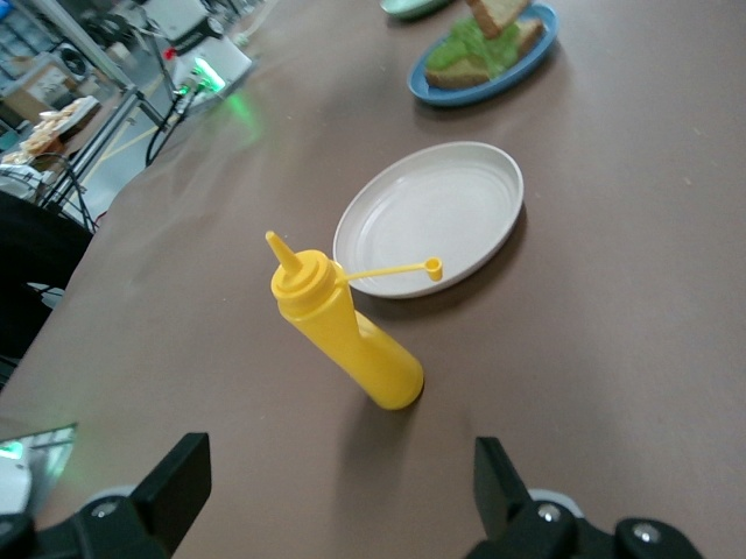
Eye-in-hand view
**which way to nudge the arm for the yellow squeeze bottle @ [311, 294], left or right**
left

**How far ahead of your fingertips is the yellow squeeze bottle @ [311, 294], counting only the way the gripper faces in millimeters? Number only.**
97

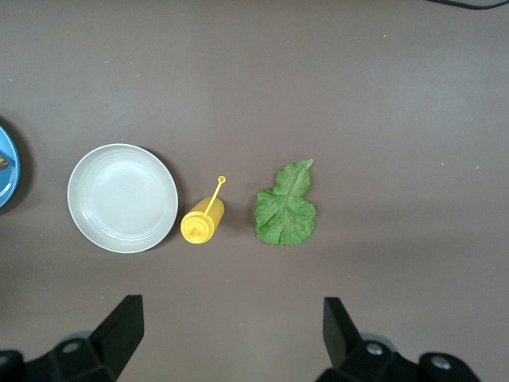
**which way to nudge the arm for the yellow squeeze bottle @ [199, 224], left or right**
left

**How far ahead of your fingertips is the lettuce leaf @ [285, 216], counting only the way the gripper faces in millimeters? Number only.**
393

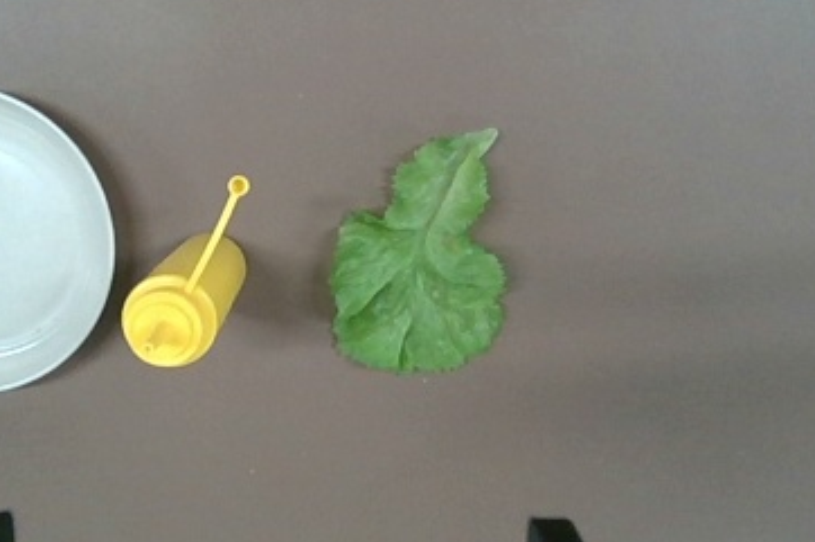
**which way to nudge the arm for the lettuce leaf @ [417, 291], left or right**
right

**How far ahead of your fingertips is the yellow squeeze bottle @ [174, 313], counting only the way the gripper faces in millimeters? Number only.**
255

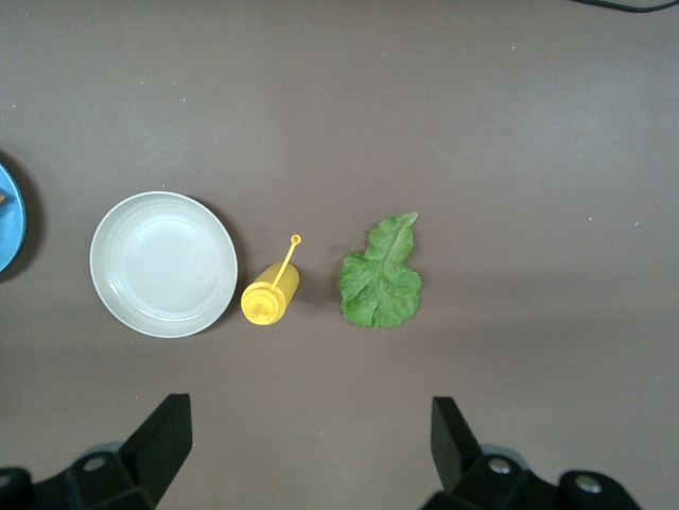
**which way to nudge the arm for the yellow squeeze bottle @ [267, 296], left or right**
left

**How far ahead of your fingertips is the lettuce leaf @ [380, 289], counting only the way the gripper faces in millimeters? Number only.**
393

